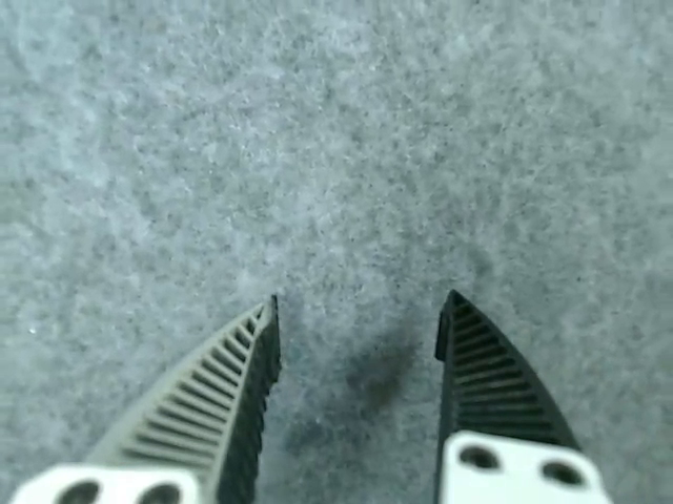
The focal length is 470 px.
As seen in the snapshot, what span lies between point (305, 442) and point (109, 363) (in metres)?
0.051

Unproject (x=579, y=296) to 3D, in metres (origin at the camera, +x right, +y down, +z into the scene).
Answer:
(0.068, 0.012, 0.132)

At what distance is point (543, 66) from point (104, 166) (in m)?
0.108

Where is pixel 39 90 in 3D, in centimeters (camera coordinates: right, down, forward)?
(-6.2, -3.4, 10.0)

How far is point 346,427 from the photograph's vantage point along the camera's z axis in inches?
4.87

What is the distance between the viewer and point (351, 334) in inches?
4.73

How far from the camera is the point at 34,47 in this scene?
9.8 cm

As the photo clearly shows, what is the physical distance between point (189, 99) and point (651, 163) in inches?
4.77

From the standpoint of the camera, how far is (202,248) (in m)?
0.110

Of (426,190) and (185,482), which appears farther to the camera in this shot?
(426,190)

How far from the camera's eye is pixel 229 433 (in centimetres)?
8.2

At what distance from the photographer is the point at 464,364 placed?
98 mm

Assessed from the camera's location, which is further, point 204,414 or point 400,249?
point 400,249

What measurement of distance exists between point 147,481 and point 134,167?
0.215 feet

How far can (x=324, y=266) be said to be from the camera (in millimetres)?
116

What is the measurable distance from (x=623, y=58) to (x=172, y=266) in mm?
125

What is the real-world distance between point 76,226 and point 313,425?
0.242 feet

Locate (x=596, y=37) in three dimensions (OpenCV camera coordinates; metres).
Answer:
(0.067, -0.056, 0.121)

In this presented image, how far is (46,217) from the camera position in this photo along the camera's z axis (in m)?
0.103

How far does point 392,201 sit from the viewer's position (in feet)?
0.385
